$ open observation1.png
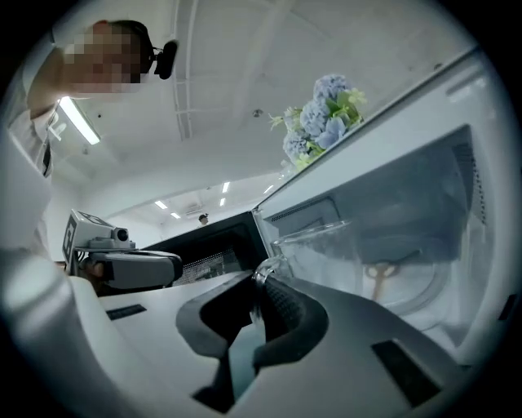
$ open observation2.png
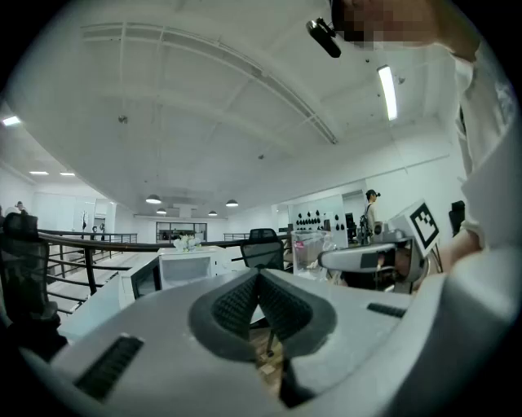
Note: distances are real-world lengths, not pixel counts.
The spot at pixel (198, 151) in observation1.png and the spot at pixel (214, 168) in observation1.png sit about 1.8 ft from each other.
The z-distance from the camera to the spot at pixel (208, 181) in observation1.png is 8.6 ft.
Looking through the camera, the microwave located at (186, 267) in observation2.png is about 2.5 ft away.
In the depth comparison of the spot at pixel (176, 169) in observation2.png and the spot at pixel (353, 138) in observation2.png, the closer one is the spot at pixel (353, 138) in observation2.png.
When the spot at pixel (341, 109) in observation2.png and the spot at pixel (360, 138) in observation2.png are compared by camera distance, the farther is the spot at pixel (360, 138) in observation2.png.
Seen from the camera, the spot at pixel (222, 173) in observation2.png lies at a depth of 15.6 ft.
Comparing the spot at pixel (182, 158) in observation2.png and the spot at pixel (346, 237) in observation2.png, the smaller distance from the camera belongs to the spot at pixel (182, 158) in observation2.png.
